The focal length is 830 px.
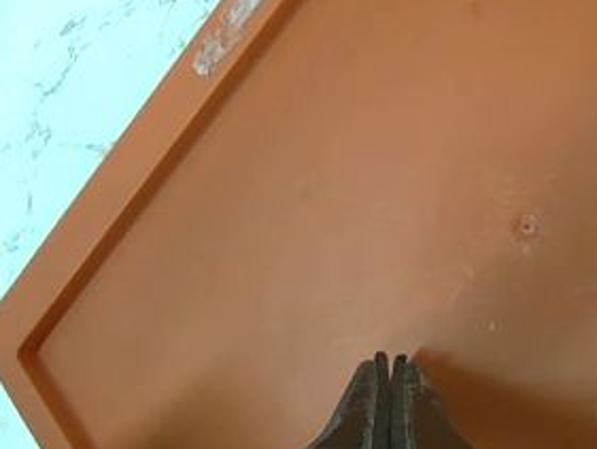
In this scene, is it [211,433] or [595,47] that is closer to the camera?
[595,47]

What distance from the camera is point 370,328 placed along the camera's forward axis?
0.158 metres

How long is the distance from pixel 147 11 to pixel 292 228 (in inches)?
10.18

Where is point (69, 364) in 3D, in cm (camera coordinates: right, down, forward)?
(-5.3, 3.3, 20.0)

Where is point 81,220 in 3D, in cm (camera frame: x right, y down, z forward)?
(-4.8, -0.1, 19.6)

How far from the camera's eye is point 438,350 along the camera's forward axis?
0.150 metres

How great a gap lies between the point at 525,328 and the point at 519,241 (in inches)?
0.61

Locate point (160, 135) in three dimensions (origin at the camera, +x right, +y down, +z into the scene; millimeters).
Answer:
(-29, -19, 185)

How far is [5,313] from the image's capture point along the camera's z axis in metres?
0.207

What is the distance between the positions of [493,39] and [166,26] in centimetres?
26.5

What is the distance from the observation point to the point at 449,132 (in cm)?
15.3

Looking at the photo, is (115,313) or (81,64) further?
(81,64)

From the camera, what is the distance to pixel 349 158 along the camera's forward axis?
16.4 cm

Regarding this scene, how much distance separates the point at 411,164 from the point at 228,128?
4.3 cm

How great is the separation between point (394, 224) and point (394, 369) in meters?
0.030

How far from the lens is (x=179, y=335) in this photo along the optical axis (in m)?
0.182

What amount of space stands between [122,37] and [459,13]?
0.918 ft

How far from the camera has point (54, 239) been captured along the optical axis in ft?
0.658

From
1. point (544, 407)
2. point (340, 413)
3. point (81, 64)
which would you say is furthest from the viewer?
point (81, 64)

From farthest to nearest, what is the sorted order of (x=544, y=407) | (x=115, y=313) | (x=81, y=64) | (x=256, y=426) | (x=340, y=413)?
(x=81, y=64), (x=115, y=313), (x=256, y=426), (x=544, y=407), (x=340, y=413)

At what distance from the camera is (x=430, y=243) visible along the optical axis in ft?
0.502

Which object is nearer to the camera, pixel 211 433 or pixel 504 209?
pixel 504 209

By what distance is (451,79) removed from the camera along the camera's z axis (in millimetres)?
154
